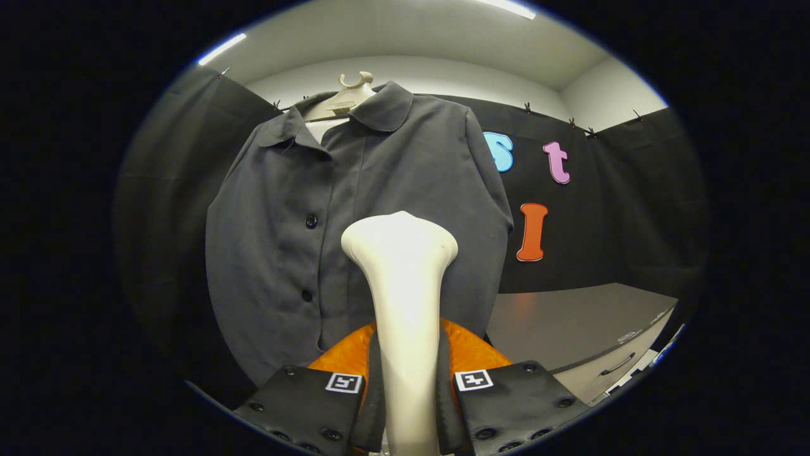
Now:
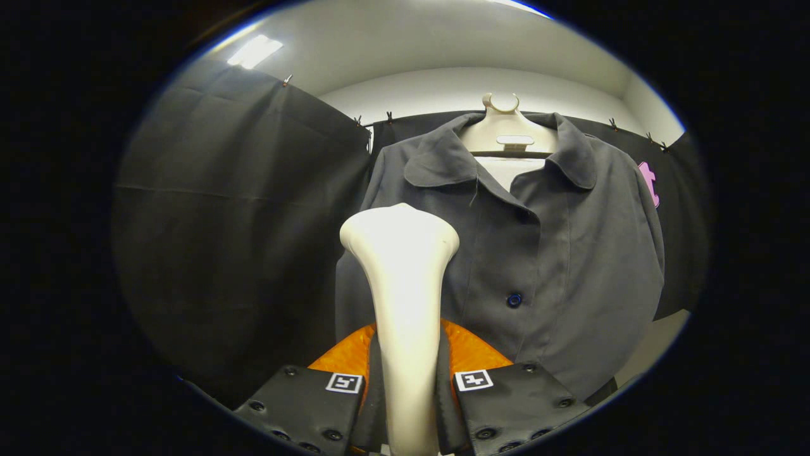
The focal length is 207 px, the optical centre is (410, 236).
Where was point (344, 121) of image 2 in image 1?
[262, 106]
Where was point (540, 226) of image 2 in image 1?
[333, 162]
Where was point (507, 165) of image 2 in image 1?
[326, 124]
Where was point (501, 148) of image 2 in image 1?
[333, 114]
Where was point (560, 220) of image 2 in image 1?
[354, 157]
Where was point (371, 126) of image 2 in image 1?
[284, 109]
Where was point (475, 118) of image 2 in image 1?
[326, 95]
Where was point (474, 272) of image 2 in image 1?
[284, 200]
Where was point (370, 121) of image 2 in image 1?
[285, 104]
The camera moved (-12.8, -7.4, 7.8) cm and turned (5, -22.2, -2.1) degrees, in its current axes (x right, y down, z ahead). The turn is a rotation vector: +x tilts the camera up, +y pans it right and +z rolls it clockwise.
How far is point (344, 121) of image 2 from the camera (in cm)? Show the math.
Match in image 1: (262, 106)
Lens distortion: too large to triangulate
Depth: about 96.9 cm
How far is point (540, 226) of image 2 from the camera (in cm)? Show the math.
Match in image 1: (333, 162)
Lens distortion: too large to triangulate
Depth: about 18.3 cm
